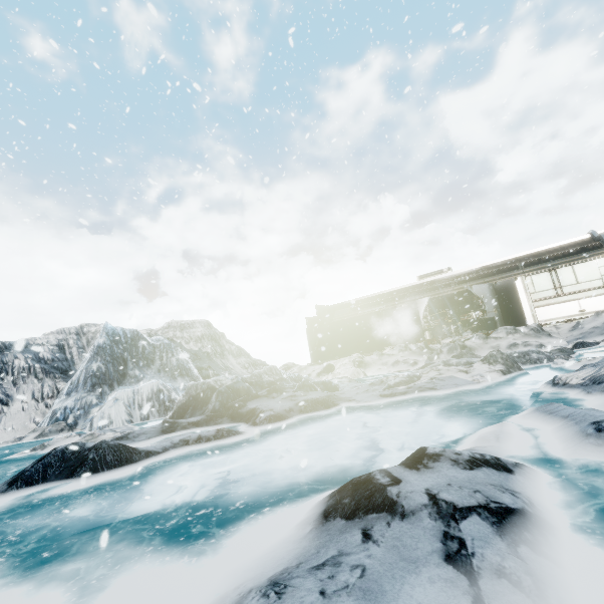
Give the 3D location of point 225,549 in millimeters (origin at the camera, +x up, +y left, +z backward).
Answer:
(-1725, 535, -2202)

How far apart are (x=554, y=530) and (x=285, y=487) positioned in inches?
98.3

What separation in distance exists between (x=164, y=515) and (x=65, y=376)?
1749cm

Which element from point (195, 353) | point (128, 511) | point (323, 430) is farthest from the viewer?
point (195, 353)

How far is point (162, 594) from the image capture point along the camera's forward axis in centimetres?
184

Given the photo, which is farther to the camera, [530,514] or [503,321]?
[503,321]

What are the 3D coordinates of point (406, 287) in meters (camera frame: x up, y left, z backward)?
(1.02, -7.70, -23.72)

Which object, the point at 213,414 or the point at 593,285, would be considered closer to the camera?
the point at 213,414

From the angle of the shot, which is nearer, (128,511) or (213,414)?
(128,511)

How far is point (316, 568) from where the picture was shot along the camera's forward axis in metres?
1.49

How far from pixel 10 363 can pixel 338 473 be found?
18833 mm

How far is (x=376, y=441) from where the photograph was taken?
4805 mm

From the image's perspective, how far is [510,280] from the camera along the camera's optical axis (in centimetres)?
1790

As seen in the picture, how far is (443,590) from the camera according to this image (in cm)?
129

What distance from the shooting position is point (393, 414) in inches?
235

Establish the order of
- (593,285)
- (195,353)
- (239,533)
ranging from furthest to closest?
(195,353), (593,285), (239,533)

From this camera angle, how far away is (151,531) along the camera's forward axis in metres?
2.78

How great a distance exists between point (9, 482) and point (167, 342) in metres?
15.0

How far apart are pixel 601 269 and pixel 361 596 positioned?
20.5 metres

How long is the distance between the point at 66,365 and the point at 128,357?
12.2ft

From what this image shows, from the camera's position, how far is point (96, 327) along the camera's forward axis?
21138mm

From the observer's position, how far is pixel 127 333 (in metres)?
18.8

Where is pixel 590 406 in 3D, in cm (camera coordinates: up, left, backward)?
(-125, -341, -382)
